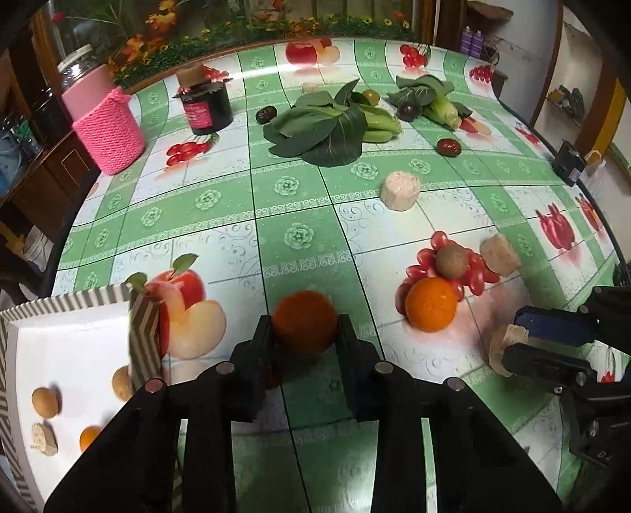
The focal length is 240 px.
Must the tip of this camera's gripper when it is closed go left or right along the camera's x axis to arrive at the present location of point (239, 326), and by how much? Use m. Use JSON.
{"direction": "left", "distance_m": 0.038}

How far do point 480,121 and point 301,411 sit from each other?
1.456 ft

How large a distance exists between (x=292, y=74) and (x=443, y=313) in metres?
0.395

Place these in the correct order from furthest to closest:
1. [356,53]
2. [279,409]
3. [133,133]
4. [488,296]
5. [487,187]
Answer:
[356,53]
[133,133]
[487,187]
[488,296]
[279,409]

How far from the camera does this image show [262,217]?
0.175 metres

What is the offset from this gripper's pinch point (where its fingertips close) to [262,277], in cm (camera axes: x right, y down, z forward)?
(-2.6, -2.3, 1.9)

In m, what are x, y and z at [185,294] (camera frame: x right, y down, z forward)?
(-0.078, 0.023, 0.147)

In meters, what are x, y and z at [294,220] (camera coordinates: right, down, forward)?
(-0.007, -0.027, 0.172)

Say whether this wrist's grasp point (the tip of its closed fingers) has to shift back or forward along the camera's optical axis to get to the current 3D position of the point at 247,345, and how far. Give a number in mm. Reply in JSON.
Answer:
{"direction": "back", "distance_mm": 35}

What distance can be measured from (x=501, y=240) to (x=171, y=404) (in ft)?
0.673

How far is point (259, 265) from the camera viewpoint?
15.4cm

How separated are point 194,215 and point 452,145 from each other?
0.254m

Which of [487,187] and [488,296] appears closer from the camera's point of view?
[488,296]

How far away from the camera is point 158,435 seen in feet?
0.145

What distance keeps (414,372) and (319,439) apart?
63 millimetres

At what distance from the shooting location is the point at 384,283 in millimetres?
143

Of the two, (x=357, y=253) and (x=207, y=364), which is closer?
(x=207, y=364)

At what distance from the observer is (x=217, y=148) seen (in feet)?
0.761

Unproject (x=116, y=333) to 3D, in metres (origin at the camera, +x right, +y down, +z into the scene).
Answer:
(-0.130, 0.052, 0.126)

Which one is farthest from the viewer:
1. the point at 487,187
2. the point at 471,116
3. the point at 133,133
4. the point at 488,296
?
the point at 471,116

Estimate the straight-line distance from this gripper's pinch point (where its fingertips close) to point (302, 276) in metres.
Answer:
0.030

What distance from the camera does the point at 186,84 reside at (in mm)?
195

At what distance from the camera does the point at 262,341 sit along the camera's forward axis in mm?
95

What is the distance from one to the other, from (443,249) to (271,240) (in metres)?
0.113

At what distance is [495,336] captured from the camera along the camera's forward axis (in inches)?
3.98

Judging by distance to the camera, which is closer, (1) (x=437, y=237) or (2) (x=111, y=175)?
(1) (x=437, y=237)

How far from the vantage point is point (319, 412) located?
0.109 meters
